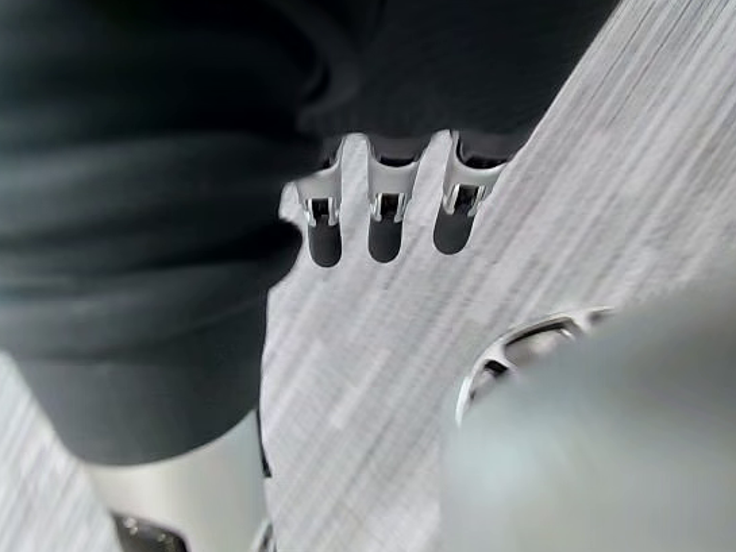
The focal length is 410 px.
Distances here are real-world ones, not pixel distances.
Going straight from the spot at pixel <377, 132> to the spot at pixel <627, 405> covers 16 cm.
In camera coordinates, the spot at pixel <316, 388> has a depth of 73 cm.
In camera coordinates, the spot at pixel <694, 342> has a depth of 18 cm.
The straight-line distance between the spot at pixel <316, 388> and the spot at pixel <694, 342> is 62 cm.
Between the spot at pixel <455, 80> and the spot at pixel <627, 405>, the one more in the foreground is the spot at pixel <455, 80>.
Along the camera's viewing axis, the spot at pixel <602, 122> is 59 cm out.
